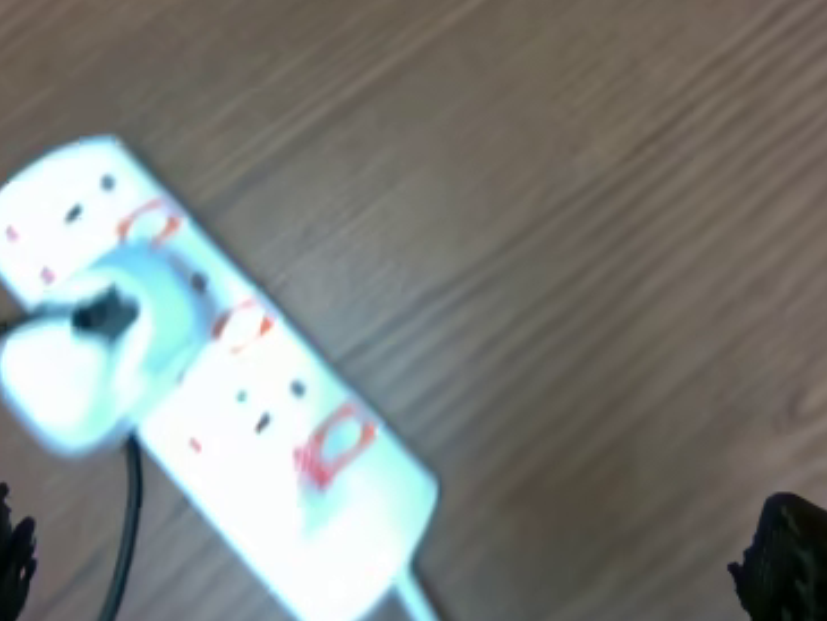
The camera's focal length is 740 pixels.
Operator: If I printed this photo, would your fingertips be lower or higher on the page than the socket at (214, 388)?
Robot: Lower
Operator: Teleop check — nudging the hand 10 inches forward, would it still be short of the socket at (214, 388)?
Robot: Nope
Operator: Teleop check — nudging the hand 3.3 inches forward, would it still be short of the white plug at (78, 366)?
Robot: Yep
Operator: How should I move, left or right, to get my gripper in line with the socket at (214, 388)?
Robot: left
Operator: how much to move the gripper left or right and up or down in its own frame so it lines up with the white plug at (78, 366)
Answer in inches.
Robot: 4.1 left, then 2.3 down
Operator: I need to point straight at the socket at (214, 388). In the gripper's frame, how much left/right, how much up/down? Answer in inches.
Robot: 2.6 left, then 3.2 down
